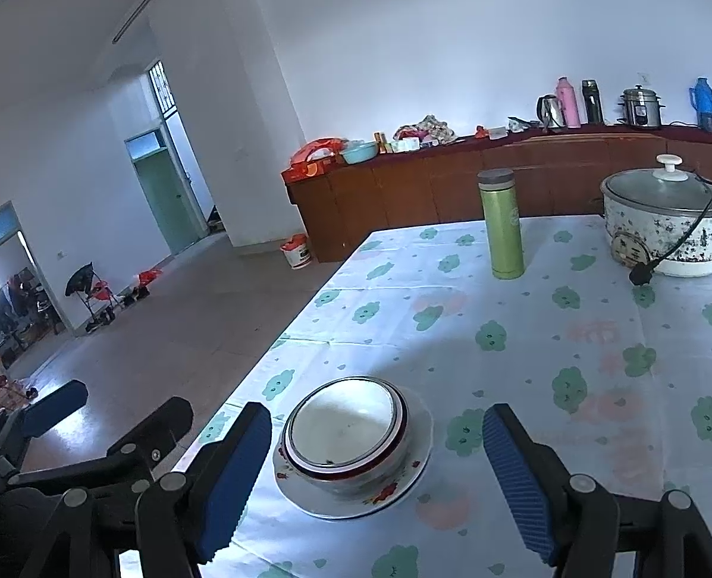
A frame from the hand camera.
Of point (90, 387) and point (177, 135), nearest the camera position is point (90, 387).
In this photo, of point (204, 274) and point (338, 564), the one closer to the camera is point (338, 564).
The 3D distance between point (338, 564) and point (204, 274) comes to 4.29 meters.
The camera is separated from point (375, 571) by 0.26 meters.
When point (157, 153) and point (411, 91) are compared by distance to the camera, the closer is point (411, 91).
